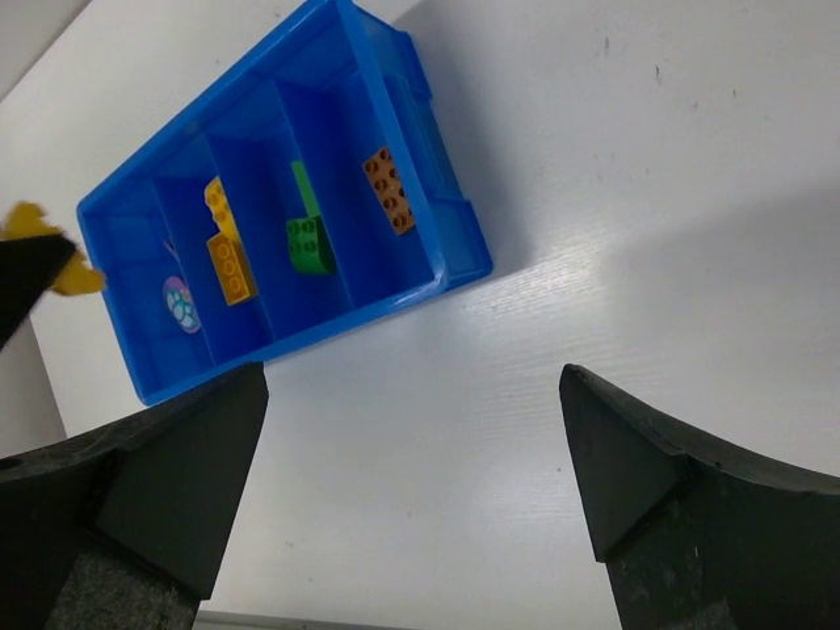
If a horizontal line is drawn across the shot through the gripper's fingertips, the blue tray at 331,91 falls above it.
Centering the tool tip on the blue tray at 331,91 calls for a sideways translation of 76mm to the left.
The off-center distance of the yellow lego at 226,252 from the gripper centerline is 181mm to the left.
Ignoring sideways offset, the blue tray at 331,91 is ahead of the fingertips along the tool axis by 312mm.
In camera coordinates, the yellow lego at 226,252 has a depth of 464mm.
